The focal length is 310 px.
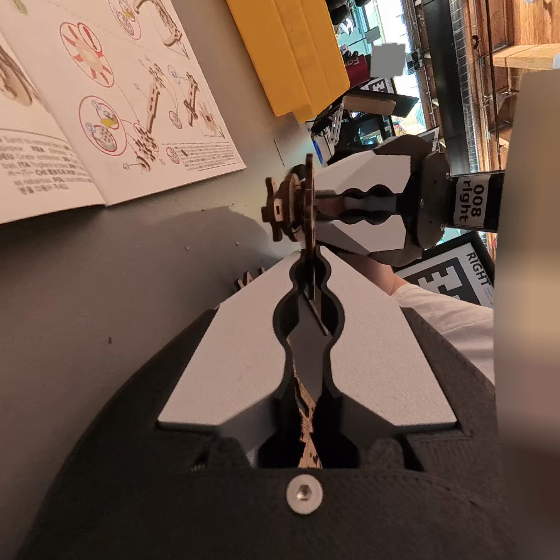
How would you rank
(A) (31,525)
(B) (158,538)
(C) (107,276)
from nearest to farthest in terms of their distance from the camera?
1. (B) (158,538)
2. (A) (31,525)
3. (C) (107,276)

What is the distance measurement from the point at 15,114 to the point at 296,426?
7.41 inches

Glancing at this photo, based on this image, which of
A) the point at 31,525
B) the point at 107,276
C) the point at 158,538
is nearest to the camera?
the point at 158,538

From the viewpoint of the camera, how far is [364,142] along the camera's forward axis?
2.390 m

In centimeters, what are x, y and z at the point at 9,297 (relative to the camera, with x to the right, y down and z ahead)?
(-6.6, 0.5, 8.6)

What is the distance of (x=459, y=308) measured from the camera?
41.9 centimetres

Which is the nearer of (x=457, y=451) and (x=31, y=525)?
(x=457, y=451)

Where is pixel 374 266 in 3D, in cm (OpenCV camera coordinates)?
(13.3, -1.8, 41.3)

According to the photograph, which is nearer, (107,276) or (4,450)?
(4,450)

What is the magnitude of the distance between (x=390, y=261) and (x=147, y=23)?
0.205m

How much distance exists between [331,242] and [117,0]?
0.162 m

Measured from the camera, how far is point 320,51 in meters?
0.354

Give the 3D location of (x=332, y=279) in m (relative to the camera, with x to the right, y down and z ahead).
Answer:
(0.019, 0.000, 0.108)

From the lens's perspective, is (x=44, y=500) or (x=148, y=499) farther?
(x=44, y=500)

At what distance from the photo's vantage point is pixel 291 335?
0.247 metres

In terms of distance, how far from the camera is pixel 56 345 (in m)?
0.092

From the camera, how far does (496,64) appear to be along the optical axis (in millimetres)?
4372

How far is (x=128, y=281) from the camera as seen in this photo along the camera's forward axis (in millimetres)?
120

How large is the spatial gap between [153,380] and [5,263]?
49mm

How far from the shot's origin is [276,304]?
0.098 metres

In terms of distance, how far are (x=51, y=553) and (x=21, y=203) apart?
0.224ft

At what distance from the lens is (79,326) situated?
0.100m

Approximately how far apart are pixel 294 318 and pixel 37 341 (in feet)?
0.231
